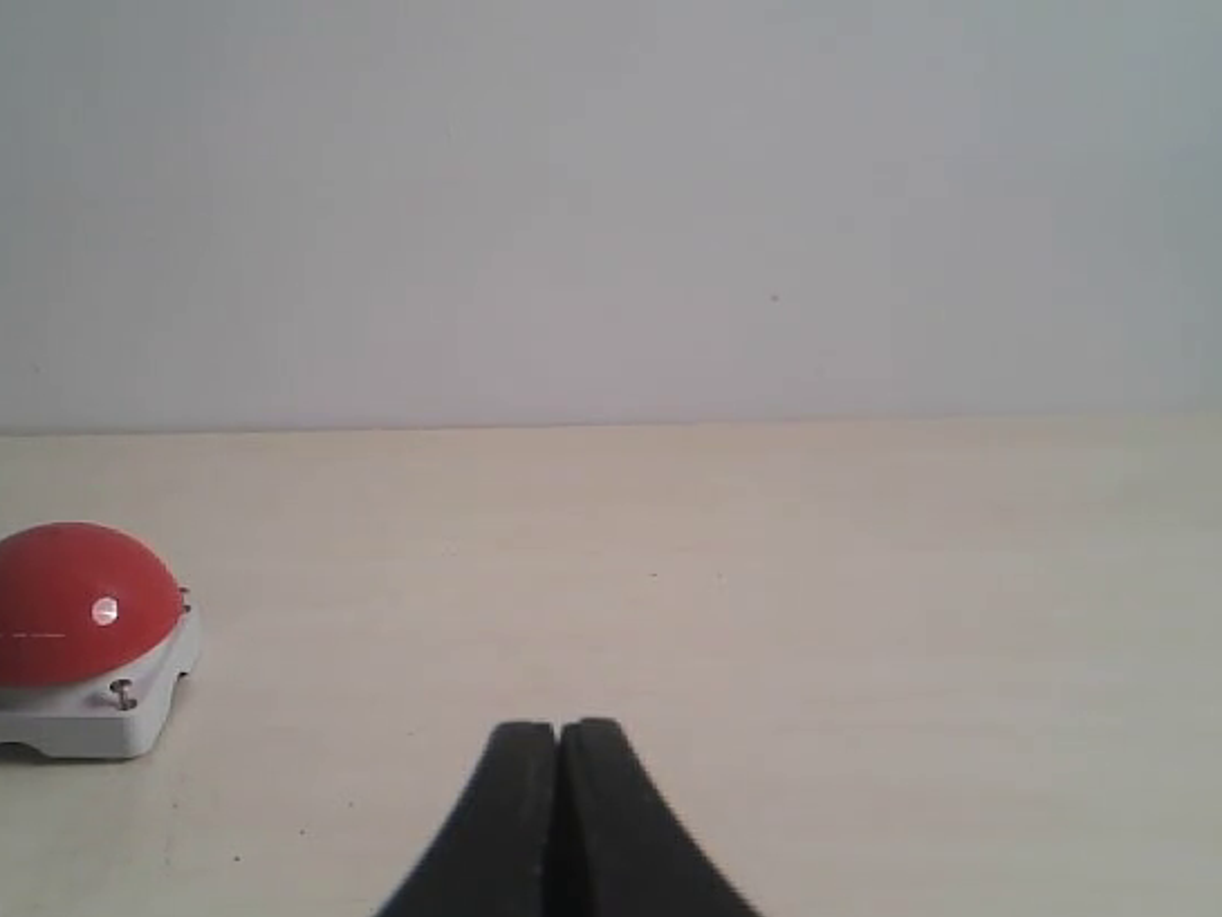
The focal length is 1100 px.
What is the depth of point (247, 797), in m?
0.413
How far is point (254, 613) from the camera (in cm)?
52.5
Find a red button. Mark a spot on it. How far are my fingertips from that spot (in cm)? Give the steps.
Where the fingertips would meet: at (560, 806), depth ≈ 12.0 cm
Red button: at (57, 606), depth ≈ 41.5 cm
Forward = object depth − fingertip depth = 41.5 − 12.0 = 29.5 cm
Right of the fingertips ≈ -18.4 cm
Down from the fingertips ≈ 0.7 cm
Straight-line distance = √(forward² + right² + down²) = √(29.5² + (-18.4)² + 0.7²) = 34.8 cm
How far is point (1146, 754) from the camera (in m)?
0.426
